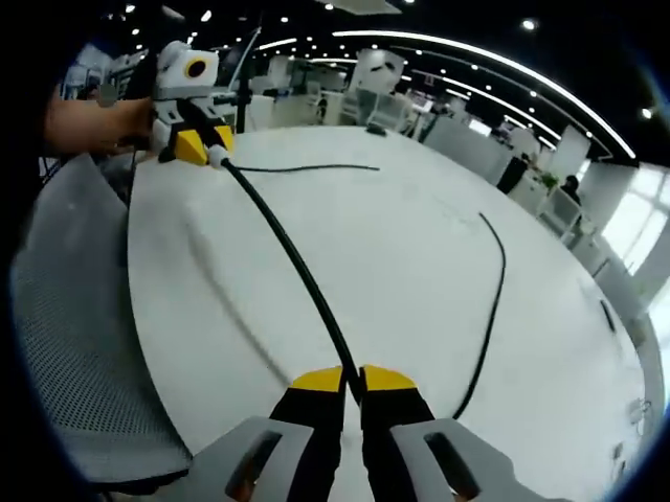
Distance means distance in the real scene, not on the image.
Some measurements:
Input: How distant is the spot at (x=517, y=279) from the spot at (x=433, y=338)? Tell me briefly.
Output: Straight line: 26.7 cm.
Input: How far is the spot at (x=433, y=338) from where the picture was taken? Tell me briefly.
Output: The depth is 21.2 cm.
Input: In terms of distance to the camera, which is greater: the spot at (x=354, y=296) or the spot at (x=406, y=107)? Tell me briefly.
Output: Probably the spot at (x=406, y=107).
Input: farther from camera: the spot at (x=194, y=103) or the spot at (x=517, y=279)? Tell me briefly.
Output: It's the spot at (x=517, y=279).
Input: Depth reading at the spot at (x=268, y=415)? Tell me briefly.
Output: About 13.2 cm from the camera.
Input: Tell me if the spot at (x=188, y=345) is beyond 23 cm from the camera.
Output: nope
